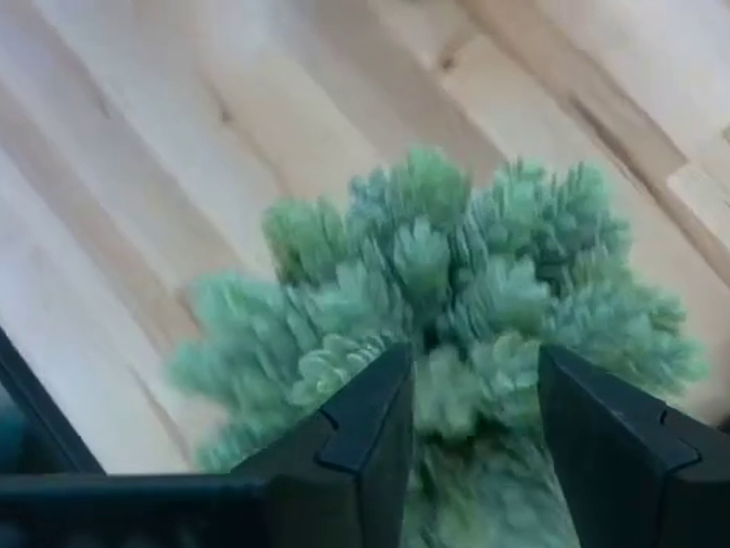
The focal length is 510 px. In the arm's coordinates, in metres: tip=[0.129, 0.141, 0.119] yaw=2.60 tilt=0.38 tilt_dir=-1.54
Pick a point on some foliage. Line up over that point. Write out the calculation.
Foliage: at (442, 281)
Spot straight below the gripper: (496, 352)
Error right in the picture ≈ -0.016 m
Error up in the picture ≈ 0.016 m
Picture right, in the arm's axes = (cos(yaw), sin(yaw)) = (cos(2.60), sin(2.60)) = (-0.857, 0.516)
Picture up, in the arm's axes = (-sin(yaw), cos(yaw)) = (-0.516, -0.857)
Move = error right * picture right + error up * picture up = -0.016 * (-0.857, 0.516) + 0.016 * (-0.516, -0.857) = (0.005, -0.022) m
Target = tip + move = (0.129, 0.141) + (0.005, -0.022) = (0.134, 0.119) m
Length of the move = sqrt(0.005^2 + (-0.022)^2) = 0.023 m
Lined up to begin with (within 0.02 m)? 0.023 >= 0.02, so no
